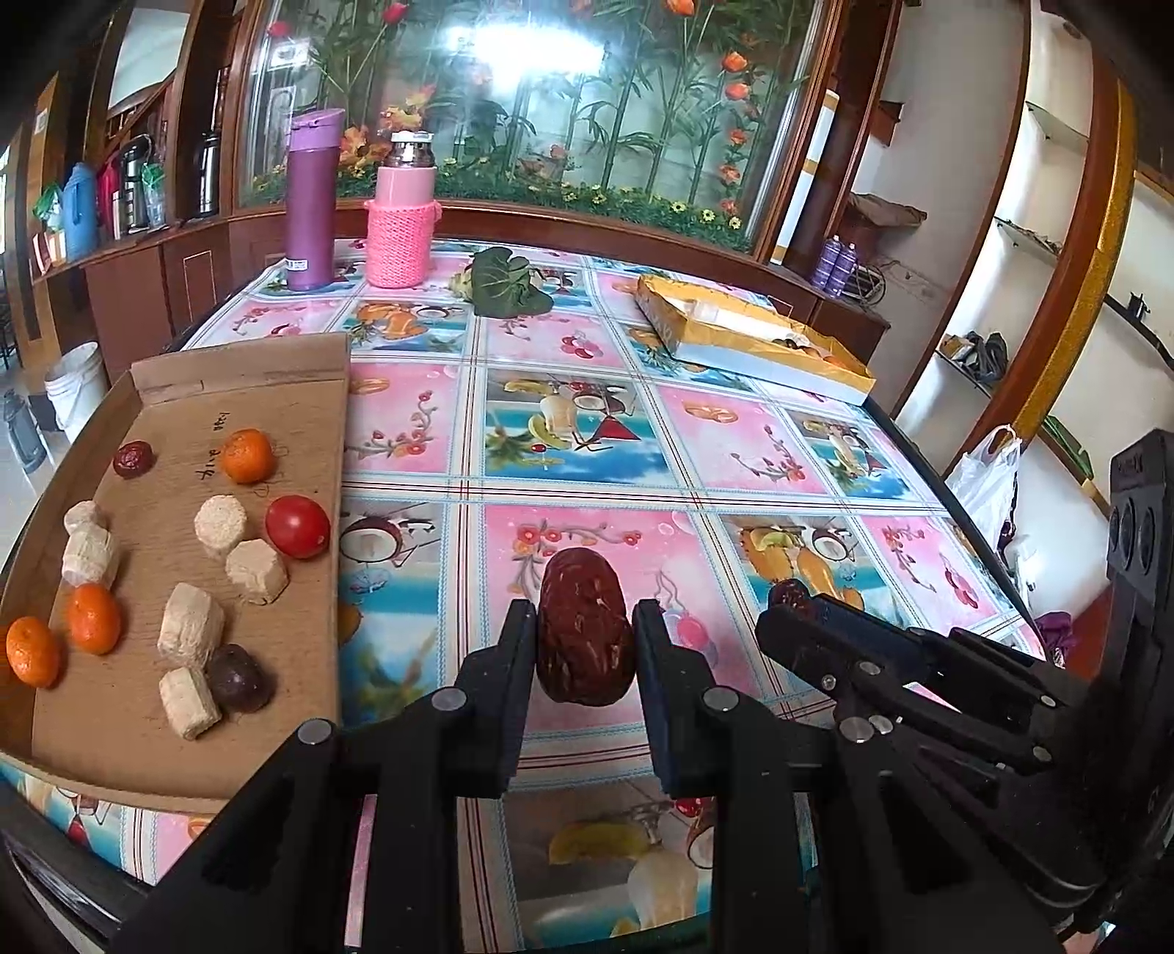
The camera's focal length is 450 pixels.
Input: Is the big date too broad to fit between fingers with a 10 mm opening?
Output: yes
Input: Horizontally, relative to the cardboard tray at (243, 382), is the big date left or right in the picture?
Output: right
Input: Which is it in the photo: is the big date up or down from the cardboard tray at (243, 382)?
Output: down
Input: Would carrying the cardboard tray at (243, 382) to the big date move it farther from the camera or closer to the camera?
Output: closer
